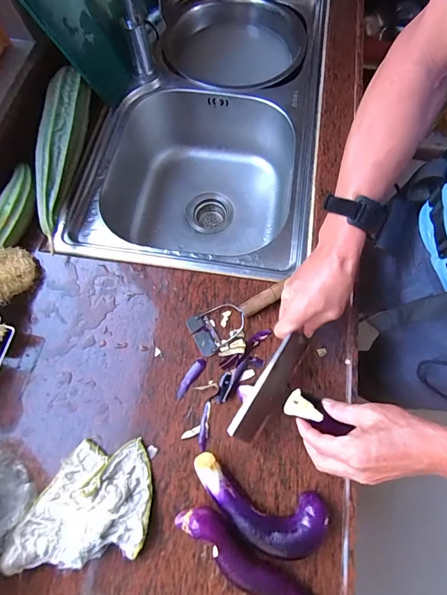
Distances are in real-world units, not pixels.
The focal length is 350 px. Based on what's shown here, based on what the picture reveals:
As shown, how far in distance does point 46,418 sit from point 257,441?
280 millimetres

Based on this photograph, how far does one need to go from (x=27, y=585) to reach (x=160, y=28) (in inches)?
34.75

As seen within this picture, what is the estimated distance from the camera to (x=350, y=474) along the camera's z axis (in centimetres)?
39.8

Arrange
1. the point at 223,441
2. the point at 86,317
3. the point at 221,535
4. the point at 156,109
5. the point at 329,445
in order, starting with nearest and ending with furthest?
the point at 329,445 → the point at 221,535 → the point at 223,441 → the point at 86,317 → the point at 156,109

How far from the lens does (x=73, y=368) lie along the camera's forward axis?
0.525 metres

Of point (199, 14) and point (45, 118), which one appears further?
point (199, 14)

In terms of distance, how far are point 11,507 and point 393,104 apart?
609mm

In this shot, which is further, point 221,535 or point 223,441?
point 223,441

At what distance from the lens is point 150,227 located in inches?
31.20

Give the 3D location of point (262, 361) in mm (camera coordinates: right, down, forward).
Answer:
(57, 85, 515)

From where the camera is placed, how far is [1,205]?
0.546 metres

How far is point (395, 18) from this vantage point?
39.50 inches

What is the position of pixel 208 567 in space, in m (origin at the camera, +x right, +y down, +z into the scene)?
(-0.014, 0.307, 0.465)

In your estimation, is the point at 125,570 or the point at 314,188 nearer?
the point at 125,570

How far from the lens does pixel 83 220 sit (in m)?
0.614

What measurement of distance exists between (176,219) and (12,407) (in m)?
0.464

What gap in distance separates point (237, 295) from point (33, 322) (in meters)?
0.304

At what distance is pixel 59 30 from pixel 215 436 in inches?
26.60

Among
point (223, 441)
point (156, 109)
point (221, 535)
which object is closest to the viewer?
point (221, 535)

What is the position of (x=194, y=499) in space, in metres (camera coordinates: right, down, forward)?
(-0.032, 0.241, 0.480)

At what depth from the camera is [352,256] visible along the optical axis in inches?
15.70

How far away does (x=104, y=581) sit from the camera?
1.529 ft

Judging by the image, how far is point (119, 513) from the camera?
455mm
